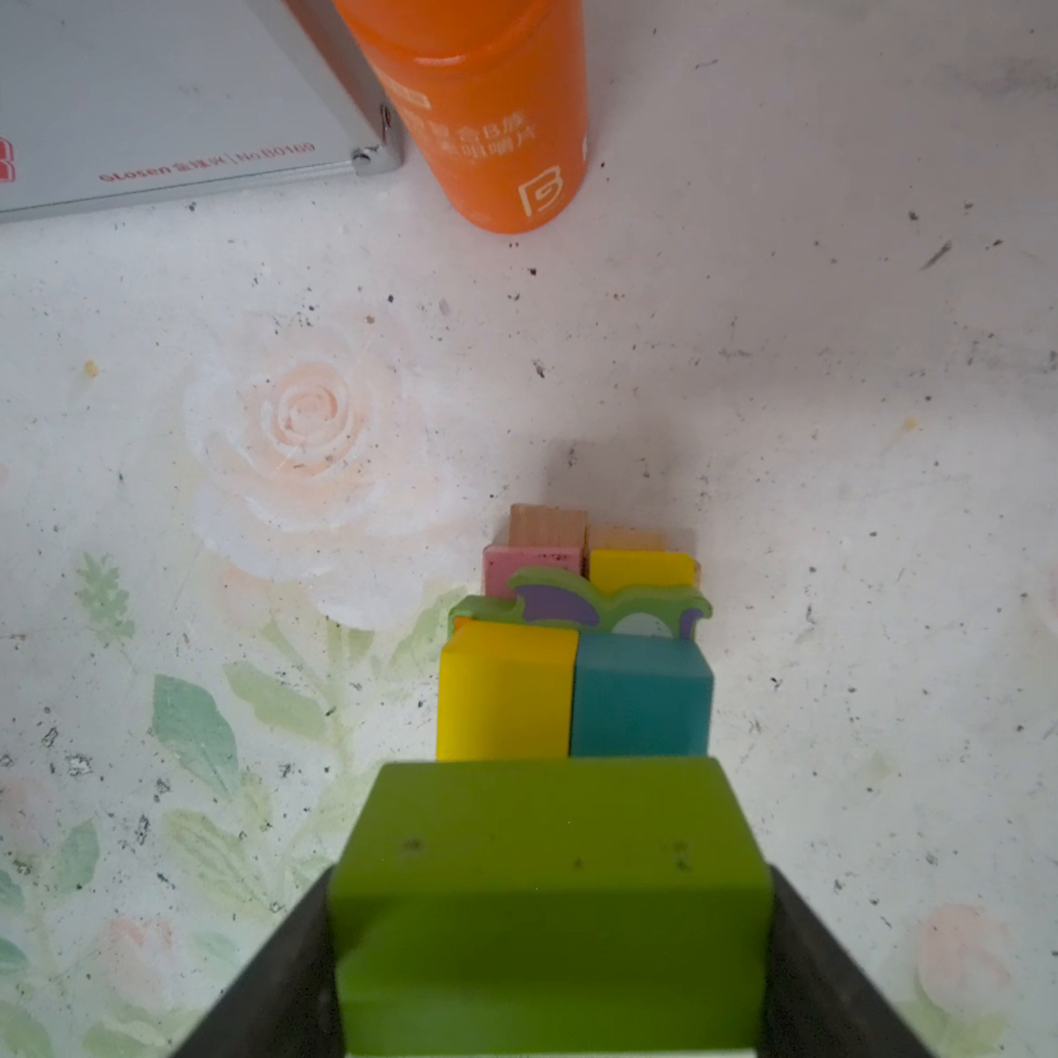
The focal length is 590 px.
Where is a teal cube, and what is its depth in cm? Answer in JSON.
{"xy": [642, 677], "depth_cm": 12.6}
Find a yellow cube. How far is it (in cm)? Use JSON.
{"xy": [507, 666], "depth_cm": 12.8}
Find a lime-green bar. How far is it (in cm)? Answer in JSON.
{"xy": [554, 897], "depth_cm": 7.9}
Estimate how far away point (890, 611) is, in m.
0.208
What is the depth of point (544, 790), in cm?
9.5
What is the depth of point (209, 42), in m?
0.141
